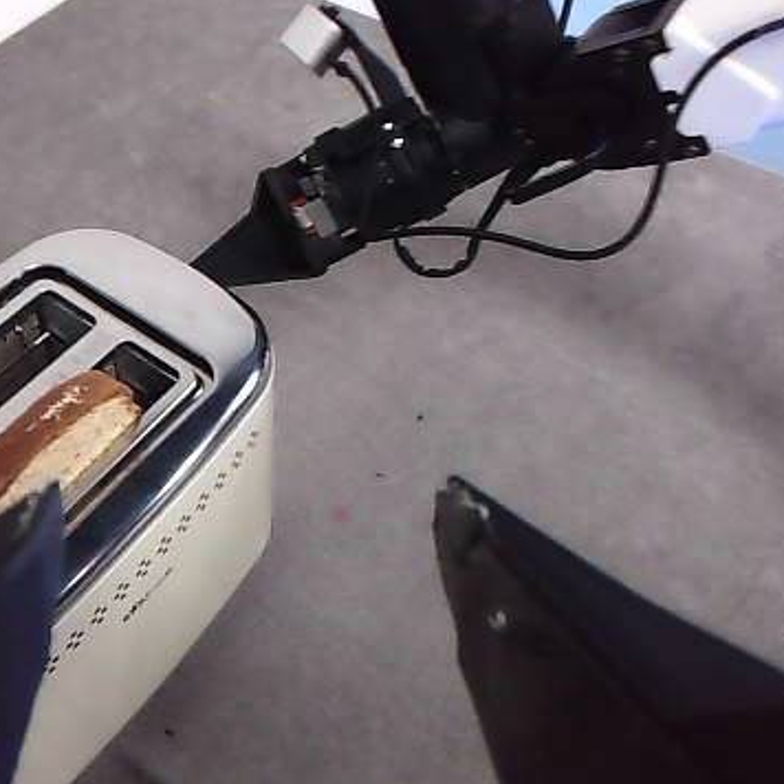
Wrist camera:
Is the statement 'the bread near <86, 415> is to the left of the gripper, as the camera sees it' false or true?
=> true
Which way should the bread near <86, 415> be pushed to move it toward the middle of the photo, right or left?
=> right
